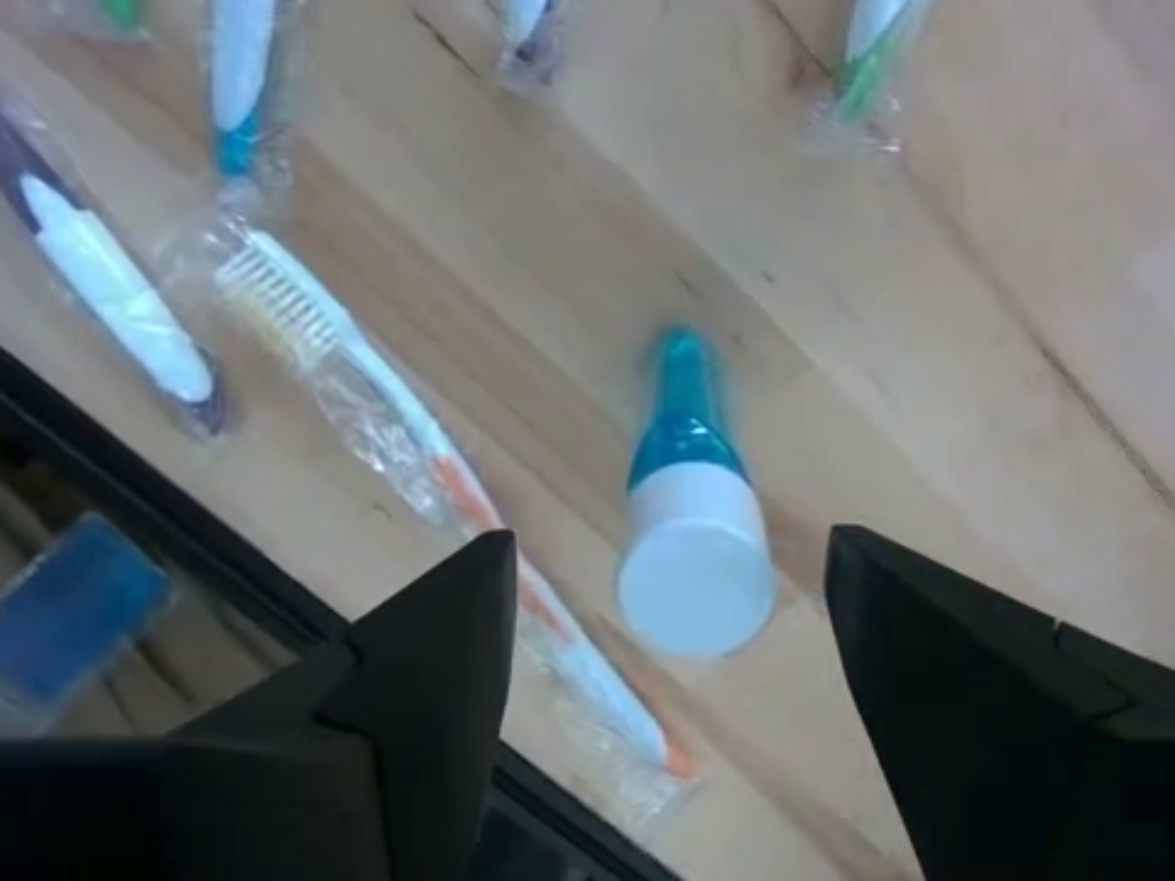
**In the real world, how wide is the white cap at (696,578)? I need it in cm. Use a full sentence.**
To grasp the white cap at (696,578), the gripper must open about 2.0 cm.

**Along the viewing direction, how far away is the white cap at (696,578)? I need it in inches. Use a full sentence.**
The white cap at (696,578) sits 4.4 in from the camera.

